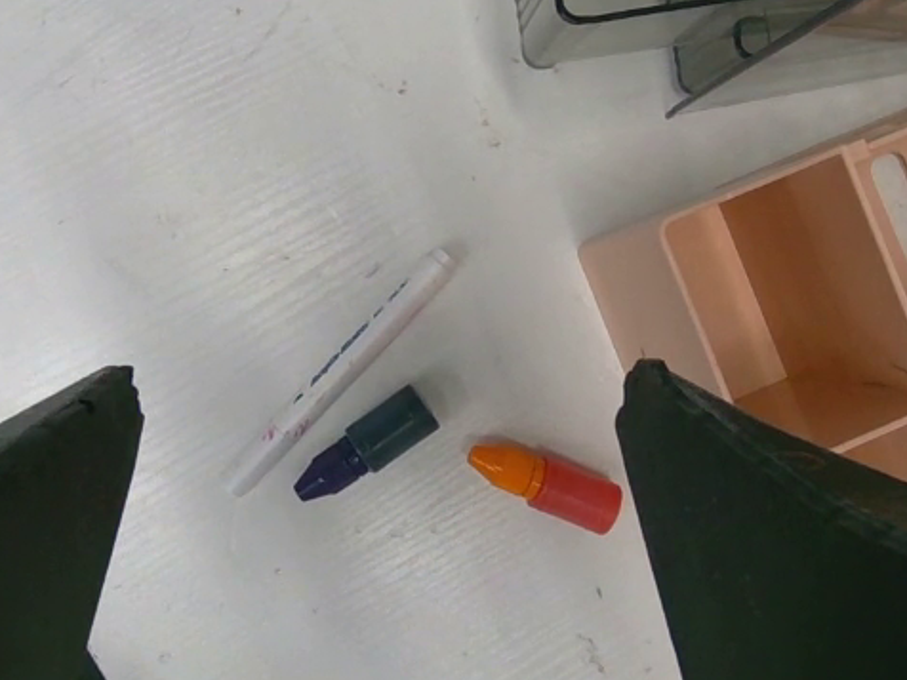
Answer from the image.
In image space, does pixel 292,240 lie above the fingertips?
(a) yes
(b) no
a
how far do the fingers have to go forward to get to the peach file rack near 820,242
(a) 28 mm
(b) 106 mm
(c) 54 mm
b
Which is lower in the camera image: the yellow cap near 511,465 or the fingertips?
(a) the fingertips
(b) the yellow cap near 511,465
b
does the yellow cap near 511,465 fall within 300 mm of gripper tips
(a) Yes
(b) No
a
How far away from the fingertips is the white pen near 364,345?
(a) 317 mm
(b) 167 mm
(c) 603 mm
b
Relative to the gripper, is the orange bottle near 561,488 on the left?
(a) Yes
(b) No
b
